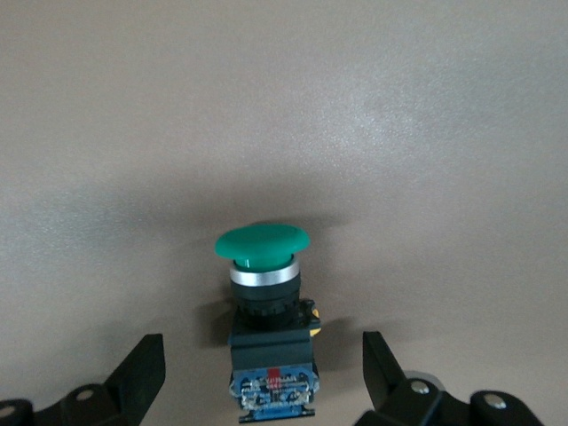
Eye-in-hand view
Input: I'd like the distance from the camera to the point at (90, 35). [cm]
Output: It's roughly 14.9 centimeters from the lens.
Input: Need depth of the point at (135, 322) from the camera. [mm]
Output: That's 167 millimeters.
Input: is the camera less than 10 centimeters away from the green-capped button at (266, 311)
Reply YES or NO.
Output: NO.
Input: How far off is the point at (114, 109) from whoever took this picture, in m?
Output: 0.154 meters or so.
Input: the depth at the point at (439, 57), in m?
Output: Maybe 0.150 meters.
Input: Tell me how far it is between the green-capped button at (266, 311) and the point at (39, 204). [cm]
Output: About 11.7 centimeters, straight-line.
